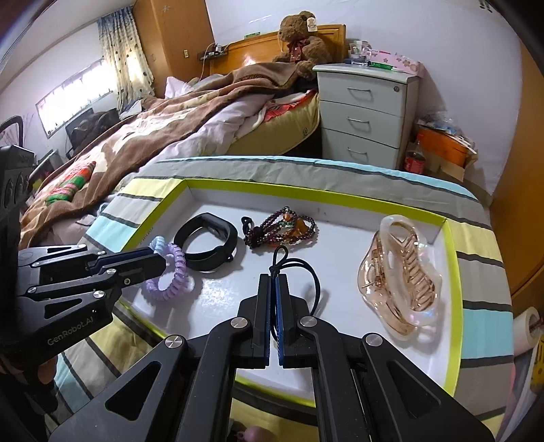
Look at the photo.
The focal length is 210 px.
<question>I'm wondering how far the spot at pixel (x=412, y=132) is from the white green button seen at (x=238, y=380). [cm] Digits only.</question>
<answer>can't see any white green button</answer>
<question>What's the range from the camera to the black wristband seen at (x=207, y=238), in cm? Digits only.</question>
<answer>19.7</answer>
